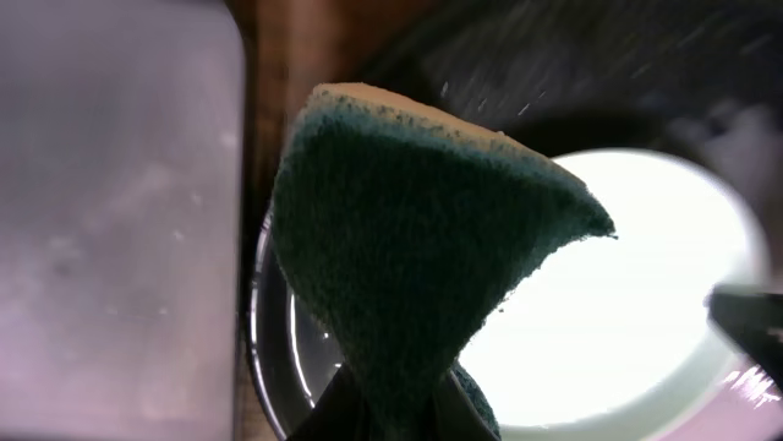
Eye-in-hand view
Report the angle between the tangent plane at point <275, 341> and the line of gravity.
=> 45°
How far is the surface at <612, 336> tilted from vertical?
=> 89°
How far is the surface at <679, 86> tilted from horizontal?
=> 1°
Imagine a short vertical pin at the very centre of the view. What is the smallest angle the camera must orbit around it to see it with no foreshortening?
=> 68°
